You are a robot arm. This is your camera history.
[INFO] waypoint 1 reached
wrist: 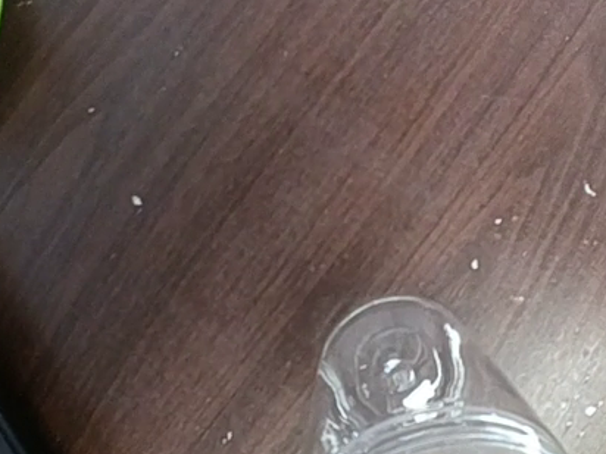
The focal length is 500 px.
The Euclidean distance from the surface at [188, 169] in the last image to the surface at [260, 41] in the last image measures 68 millimeters.
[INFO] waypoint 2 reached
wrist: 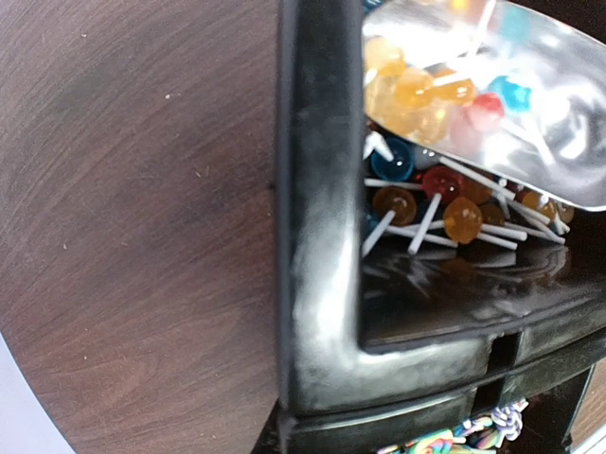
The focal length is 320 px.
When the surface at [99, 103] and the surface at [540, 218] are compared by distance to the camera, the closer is the surface at [540, 218].
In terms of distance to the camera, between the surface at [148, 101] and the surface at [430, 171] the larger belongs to the surface at [148, 101].
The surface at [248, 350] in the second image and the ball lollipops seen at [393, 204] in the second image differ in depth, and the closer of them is the ball lollipops seen at [393, 204] in the second image.
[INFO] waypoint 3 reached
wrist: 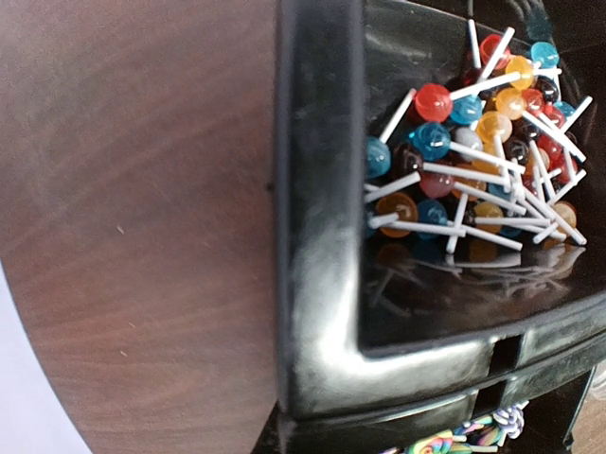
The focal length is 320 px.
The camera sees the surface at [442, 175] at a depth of 111 millimeters.
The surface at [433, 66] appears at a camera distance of 120 millimeters.
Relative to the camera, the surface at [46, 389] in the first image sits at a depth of 211 millimeters.
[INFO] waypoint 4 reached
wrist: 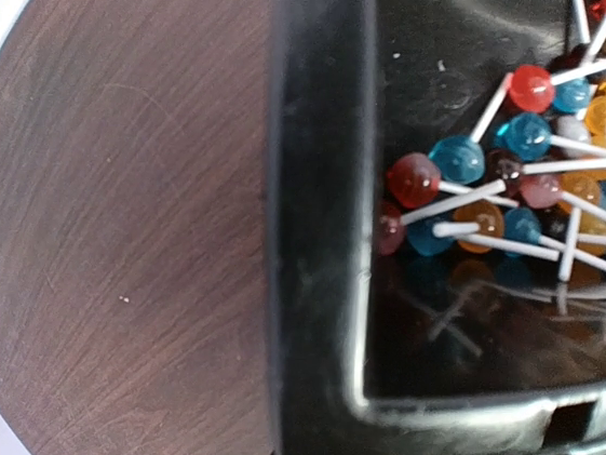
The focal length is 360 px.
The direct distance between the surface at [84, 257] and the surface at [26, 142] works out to 80 millimeters.
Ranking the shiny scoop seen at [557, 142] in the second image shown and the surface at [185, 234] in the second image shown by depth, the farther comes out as the surface at [185, 234] in the second image shown.
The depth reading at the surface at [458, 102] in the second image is 101 millimeters.
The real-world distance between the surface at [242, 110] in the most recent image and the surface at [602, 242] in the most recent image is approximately 137 millimeters.
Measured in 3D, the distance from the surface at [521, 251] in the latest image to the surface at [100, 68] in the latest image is 191 millimeters.
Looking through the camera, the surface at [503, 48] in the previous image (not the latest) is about 109 millimeters away.
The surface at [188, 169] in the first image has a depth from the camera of 216 millimeters.
